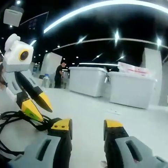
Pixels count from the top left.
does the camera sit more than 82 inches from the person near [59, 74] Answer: Yes.
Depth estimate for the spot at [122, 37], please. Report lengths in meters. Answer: 2.162 meters.
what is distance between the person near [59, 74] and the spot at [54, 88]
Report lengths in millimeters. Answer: 2611 millimeters.
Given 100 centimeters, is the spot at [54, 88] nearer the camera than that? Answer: Yes.
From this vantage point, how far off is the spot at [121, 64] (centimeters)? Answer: 53.2 centimeters.
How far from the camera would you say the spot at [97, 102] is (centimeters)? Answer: 51.3 centimeters.
